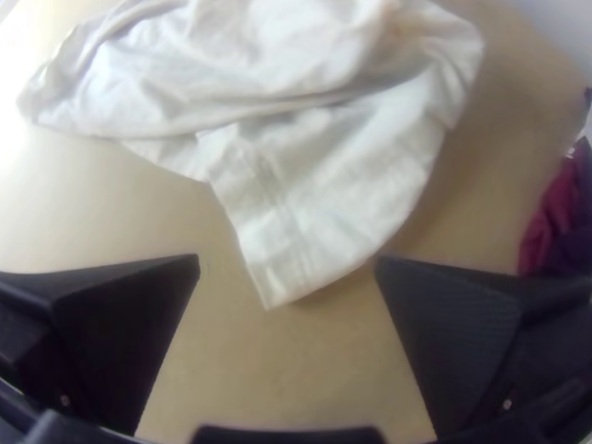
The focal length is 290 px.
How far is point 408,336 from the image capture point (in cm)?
8.9

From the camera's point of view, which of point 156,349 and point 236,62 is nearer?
point 156,349

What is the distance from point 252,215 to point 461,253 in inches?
6.23

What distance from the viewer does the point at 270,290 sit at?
19.6 cm

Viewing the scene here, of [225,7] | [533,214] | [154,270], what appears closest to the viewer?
[154,270]

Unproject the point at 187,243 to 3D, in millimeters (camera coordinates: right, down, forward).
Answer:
(-81, 18, 210)

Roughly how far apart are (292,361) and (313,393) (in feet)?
0.108

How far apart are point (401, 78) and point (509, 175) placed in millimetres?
136

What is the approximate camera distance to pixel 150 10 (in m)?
0.214

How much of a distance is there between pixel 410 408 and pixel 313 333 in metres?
0.109

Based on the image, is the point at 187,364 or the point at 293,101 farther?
the point at 187,364

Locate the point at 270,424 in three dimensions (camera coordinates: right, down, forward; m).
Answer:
(-0.019, 0.165, 0.194)

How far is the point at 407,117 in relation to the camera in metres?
0.158

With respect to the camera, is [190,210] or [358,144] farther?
[190,210]

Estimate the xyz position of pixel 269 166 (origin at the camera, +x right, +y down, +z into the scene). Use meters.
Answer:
(-0.017, -0.036, 0.187)

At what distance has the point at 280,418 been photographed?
19.5 cm

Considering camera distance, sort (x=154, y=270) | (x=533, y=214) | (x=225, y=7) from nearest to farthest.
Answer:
(x=154, y=270)
(x=225, y=7)
(x=533, y=214)

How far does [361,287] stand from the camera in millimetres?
201

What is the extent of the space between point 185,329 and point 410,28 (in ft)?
0.853

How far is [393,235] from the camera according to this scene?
0.663 feet

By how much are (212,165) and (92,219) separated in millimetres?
135

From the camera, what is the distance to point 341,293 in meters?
0.201

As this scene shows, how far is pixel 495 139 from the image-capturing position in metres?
0.202
